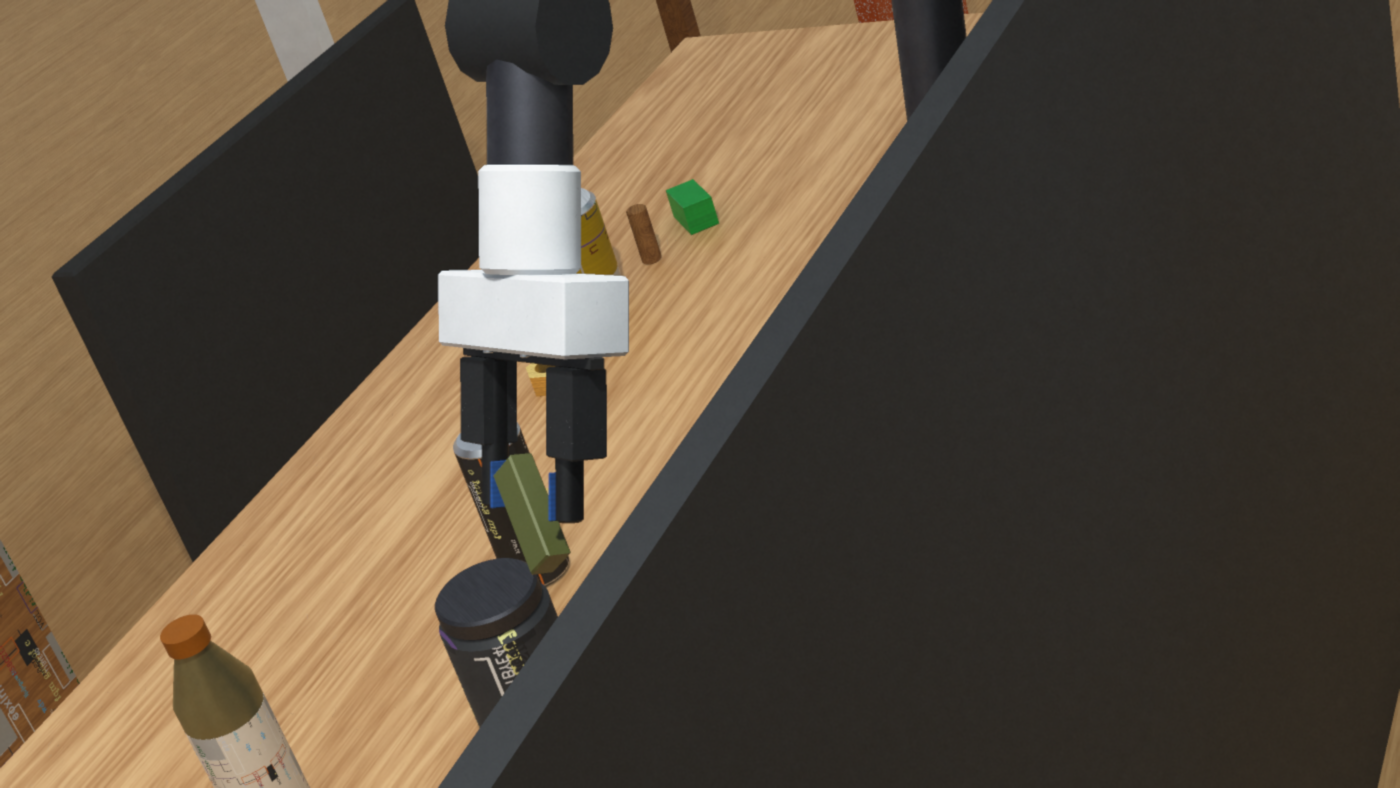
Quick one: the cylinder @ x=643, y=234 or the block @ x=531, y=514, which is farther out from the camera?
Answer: the cylinder
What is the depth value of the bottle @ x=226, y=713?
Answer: approximately 4.3 ft
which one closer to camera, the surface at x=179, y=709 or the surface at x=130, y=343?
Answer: the surface at x=179, y=709
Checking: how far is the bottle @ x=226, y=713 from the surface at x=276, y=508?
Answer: approximately 1.5 ft
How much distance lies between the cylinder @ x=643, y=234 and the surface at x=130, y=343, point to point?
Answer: approximately 3.2 ft
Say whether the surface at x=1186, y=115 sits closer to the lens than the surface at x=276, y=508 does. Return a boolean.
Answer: true
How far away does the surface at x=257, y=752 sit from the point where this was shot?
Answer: approximately 4.4 ft
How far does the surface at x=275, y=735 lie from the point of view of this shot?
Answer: approximately 4.4 ft
